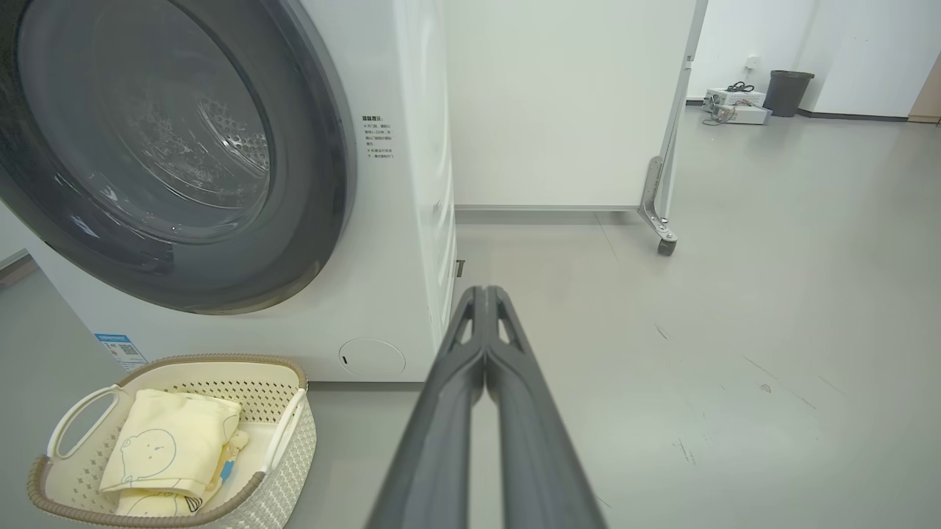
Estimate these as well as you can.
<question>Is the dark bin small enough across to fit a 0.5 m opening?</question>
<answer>yes</answer>
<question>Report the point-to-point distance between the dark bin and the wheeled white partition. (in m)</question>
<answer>about 2.37 m</answer>
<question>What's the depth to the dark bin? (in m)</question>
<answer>about 2.22 m</answer>
